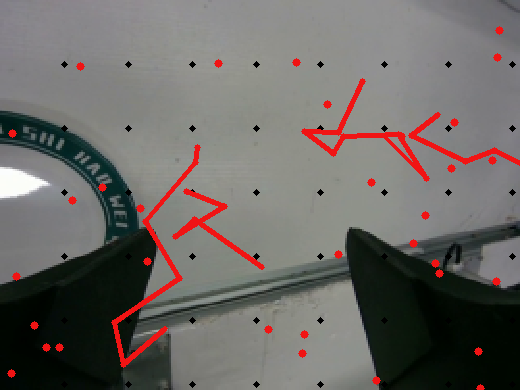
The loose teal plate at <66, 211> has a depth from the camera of 27.3 cm.
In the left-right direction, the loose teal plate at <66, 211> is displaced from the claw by 16.4 cm left.
